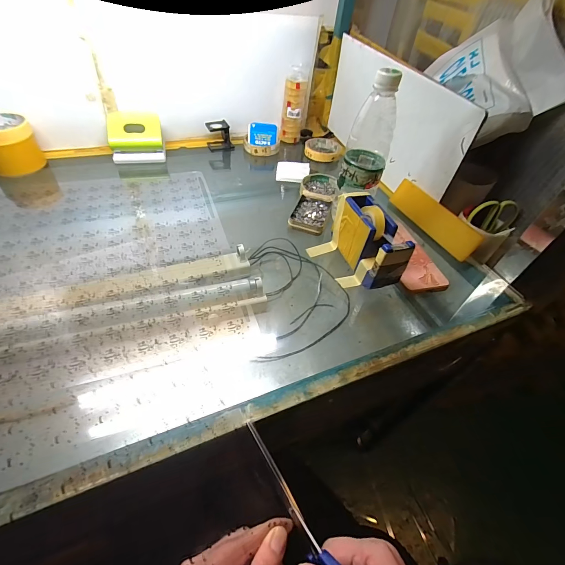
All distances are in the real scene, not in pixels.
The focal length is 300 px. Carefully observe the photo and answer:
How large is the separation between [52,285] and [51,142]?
1.321ft

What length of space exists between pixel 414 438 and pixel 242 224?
2.953ft

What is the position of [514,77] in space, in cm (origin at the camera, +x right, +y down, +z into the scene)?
(37.0, -32.8, 48.4)

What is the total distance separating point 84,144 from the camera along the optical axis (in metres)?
0.641

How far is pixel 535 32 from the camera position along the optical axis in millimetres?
447

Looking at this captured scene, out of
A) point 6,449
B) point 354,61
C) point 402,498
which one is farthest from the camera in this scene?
point 402,498

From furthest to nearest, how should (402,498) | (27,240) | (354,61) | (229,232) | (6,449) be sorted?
(402,498), (229,232), (354,61), (27,240), (6,449)

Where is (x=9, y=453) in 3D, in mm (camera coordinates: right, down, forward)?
(-225, 141, 250)

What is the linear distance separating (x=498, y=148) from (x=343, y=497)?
996mm

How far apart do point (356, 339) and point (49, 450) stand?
467 millimetres

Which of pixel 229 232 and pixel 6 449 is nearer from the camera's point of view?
pixel 6 449

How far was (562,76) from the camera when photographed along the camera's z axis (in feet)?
1.425

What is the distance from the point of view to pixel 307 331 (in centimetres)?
58.0

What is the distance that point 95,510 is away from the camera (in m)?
0.447

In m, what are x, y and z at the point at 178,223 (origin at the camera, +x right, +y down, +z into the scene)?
(-0.171, -0.097, 0.498)

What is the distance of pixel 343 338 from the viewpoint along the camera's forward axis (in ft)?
1.906

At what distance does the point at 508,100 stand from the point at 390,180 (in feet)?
0.729

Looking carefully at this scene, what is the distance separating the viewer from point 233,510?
1.732 feet

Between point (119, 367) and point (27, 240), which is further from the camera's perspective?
point (27, 240)

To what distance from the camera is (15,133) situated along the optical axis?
533mm

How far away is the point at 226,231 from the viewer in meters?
0.853

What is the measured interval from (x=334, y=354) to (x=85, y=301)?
15.62 inches

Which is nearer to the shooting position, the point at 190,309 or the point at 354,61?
the point at 190,309
